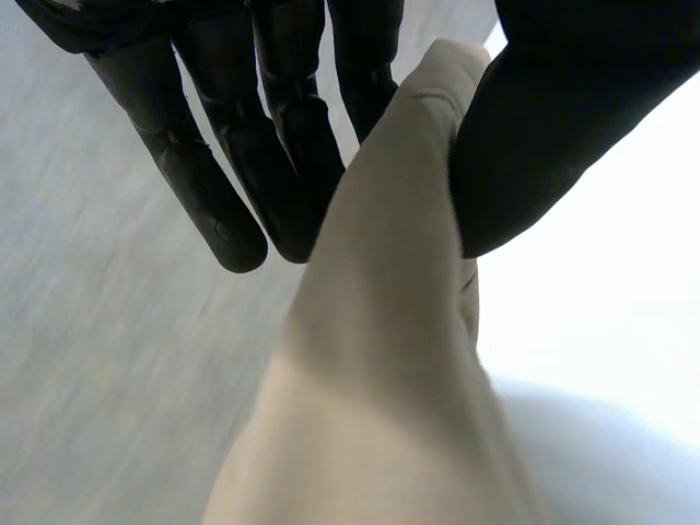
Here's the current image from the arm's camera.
Estimate depth: point <50, 350>. (in inches) -> 17.8 in.
Estimate depth: point <61, 159>. (in inches) -> 18.4 in.
Estimate depth: point <57, 473>. (in inches) -> 17.6 in.
Estimate depth: point <98, 452>. (in inches) -> 18.4 in.
Estimate depth: point <151, 325>. (in inches) -> 19.7 in.
